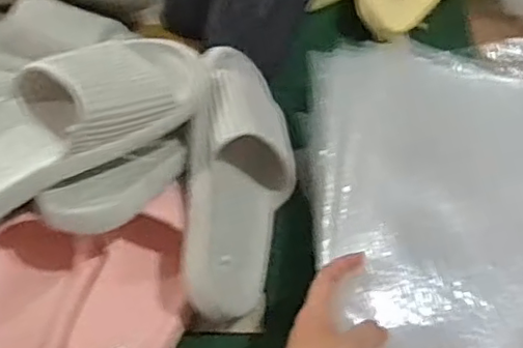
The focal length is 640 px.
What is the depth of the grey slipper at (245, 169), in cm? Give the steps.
Opposite edges: (238, 51), (225, 324)
Real size across the line of sight: about 24.8 cm
Size in pixels = sqrt((238 - 225)^2 + (324 - 51)^2) = 273 px
Depth = focal length * real size / size in pixels = 640 * 24.8 / 273 = 58.1 cm
